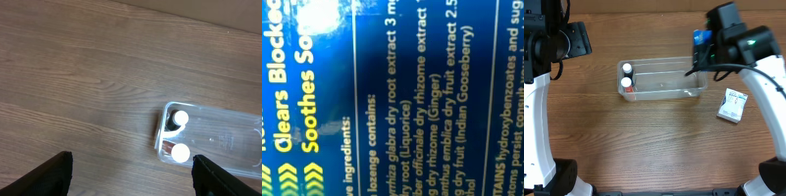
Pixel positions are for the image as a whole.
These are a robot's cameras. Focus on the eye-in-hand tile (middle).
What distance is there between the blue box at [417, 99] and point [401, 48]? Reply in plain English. The distance from the blue box at [417, 99] to point [401, 48] is 0.009 m.
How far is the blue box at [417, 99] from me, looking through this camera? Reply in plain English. Measured from the camera, the blue box at [417, 99] is 0.056 m away.
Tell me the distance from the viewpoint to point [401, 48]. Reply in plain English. The z-distance from the camera to point [401, 48] is 0.054 m.
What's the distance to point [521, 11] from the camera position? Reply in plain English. The depth of point [521, 11] is 0.052 m.
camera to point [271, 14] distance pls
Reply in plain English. The picture puts point [271, 14] at a depth of 0.054 m.
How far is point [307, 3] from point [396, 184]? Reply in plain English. Measured in 3D, the distance from point [307, 3] to point [396, 184] is 0.036 m.
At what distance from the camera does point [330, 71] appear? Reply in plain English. Seen from the camera, point [330, 71] lies at a depth of 0.056 m.
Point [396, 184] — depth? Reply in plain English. In camera coordinates, point [396, 184] has a depth of 0.061 m.
